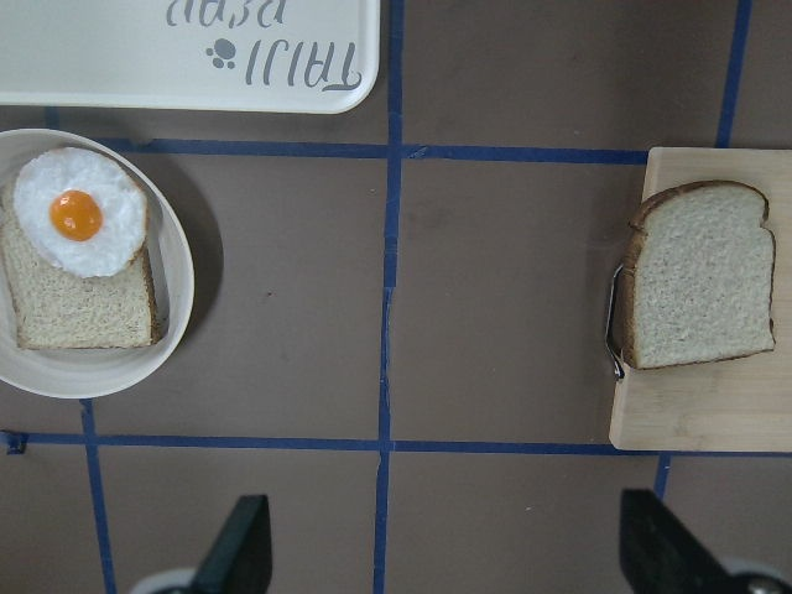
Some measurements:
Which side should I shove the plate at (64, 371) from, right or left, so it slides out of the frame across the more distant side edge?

left

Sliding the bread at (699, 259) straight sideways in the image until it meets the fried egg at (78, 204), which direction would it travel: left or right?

left

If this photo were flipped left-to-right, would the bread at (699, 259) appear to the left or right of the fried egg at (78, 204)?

left

